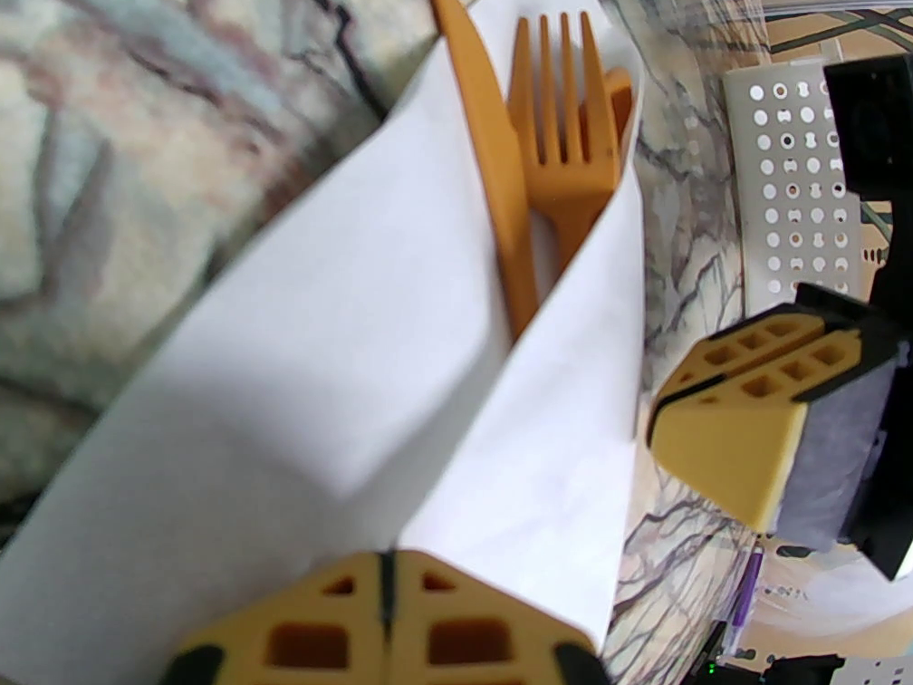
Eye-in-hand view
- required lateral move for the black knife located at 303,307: No black knife visible.
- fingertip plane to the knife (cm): 4.8
